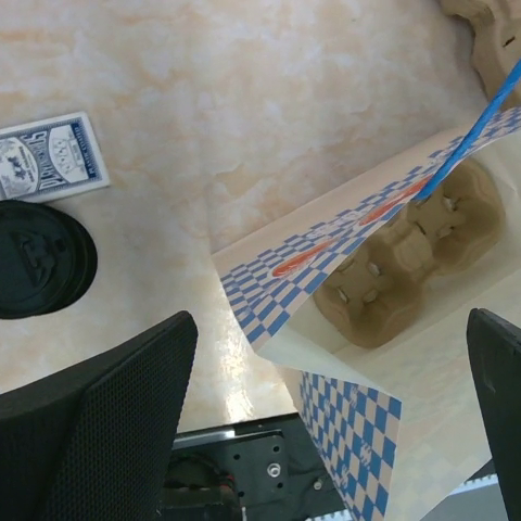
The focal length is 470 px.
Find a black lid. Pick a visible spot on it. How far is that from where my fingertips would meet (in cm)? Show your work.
Where the fingertips would meet: pixel (331, 321), depth ≈ 14.9 cm
Black lid: pixel (21, 250), depth ≈ 36.8 cm
Ahead = object depth − fingertip depth = 36.8 − 14.9 = 21.9 cm
Right of the fingertips ≈ -24.6 cm
Down from the fingertips ≈ -2.7 cm
Straight-line distance = √(ahead² + right² + down²) = √(21.9² + (-24.6)² + (-2.7)²) = 33.0 cm
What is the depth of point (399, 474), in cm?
25.2
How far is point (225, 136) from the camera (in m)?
0.450
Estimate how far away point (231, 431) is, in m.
0.477
